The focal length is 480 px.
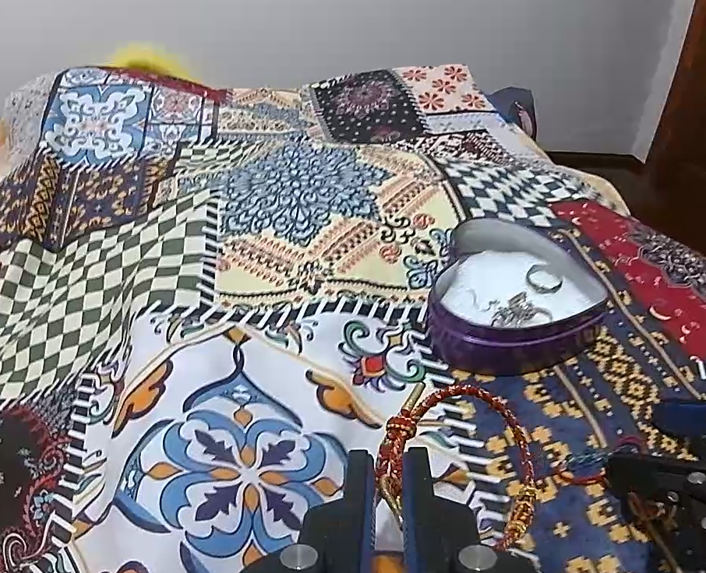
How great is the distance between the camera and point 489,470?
189 millimetres

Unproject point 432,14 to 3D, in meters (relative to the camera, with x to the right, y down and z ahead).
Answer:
(0.229, -0.862, 1.317)

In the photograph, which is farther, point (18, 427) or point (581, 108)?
point (581, 108)

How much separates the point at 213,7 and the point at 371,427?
1307 millimetres

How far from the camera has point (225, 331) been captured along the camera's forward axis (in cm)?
23.3

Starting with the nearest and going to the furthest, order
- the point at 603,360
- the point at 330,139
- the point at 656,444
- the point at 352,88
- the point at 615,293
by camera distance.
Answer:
the point at 656,444
the point at 603,360
the point at 615,293
the point at 330,139
the point at 352,88

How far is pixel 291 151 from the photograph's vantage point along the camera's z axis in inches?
14.73

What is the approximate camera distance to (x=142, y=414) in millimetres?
171

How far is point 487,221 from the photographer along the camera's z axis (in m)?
0.288

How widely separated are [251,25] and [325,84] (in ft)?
1.975

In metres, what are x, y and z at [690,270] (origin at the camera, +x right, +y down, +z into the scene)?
(0.256, -0.020, 0.302)

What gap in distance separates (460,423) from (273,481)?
0.094 meters

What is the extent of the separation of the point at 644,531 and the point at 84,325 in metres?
0.331

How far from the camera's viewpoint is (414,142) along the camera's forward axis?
64.7cm

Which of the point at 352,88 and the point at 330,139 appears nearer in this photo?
the point at 330,139

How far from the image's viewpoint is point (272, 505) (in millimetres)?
151

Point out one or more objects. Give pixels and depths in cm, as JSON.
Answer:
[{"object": "quilt", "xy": [251, 339], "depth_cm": 23.4}]

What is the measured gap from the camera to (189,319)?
230 mm
